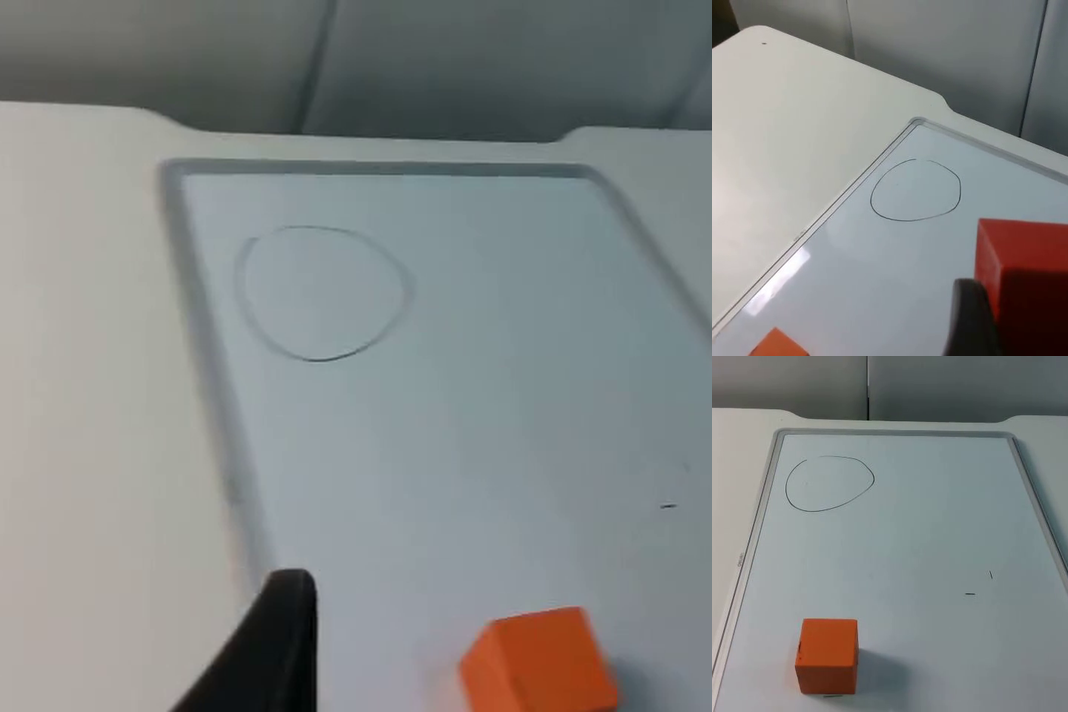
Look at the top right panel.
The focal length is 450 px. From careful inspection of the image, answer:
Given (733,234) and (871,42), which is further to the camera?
(871,42)

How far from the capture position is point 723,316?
0.556 m

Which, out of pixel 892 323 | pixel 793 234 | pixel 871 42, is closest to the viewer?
pixel 892 323

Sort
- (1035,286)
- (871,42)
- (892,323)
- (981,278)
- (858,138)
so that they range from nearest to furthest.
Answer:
(1035,286), (981,278), (892,323), (858,138), (871,42)

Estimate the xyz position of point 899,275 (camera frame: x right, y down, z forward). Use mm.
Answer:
(12, 124, 576)

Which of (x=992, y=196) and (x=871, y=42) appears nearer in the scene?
(x=992, y=196)

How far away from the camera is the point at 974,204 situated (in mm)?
645

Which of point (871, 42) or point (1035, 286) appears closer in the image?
point (1035, 286)

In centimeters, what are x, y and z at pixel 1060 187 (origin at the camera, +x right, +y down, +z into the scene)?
(25.2, 1.4, 66.2)

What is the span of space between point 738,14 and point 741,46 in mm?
258

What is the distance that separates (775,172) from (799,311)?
250mm

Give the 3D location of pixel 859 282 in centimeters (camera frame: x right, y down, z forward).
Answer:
(-3.9, 13.3, 57.1)

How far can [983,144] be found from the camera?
72.9 cm

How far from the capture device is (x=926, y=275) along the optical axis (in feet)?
1.878

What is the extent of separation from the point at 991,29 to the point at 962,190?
0.271 meters

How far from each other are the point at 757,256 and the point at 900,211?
20.4cm

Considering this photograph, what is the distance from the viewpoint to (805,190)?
27.18 inches

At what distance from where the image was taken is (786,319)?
546 mm

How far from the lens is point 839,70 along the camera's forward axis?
90.2 centimetres

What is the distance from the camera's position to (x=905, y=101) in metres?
0.828

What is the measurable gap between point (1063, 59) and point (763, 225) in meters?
0.505

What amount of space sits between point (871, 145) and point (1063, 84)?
31.8 centimetres

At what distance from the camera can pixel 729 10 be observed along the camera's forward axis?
73.53 inches
